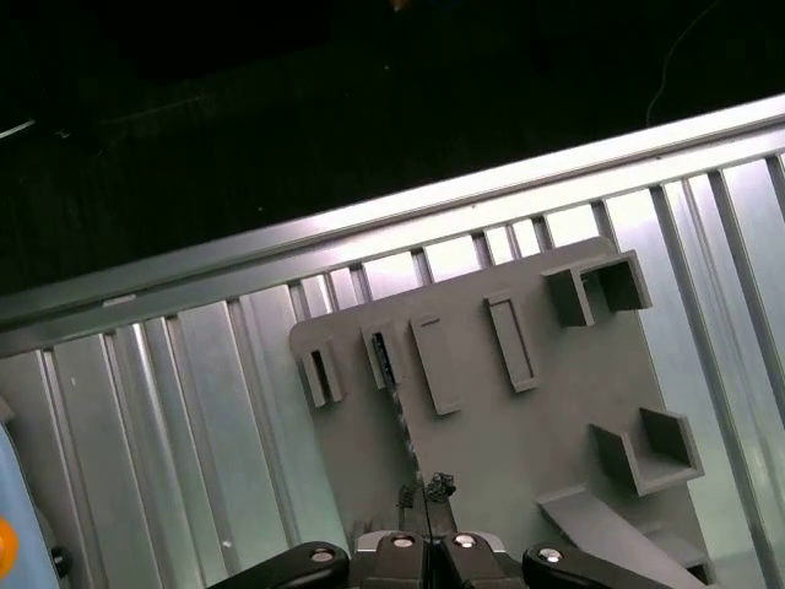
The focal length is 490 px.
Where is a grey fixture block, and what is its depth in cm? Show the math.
Location: (653, 457)
Edges: (604, 465), (691, 435)
Apparent span = sqrt((691 - 604)**2 + (465 - 435)**2) = 92 px
Real span ~ 5.0 cm
Depth = focal length * real span / apparent span = 490 * 5.0 / 92 = 26.6 cm
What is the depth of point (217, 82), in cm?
113.3
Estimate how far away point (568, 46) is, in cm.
115.8
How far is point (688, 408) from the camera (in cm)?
30.1
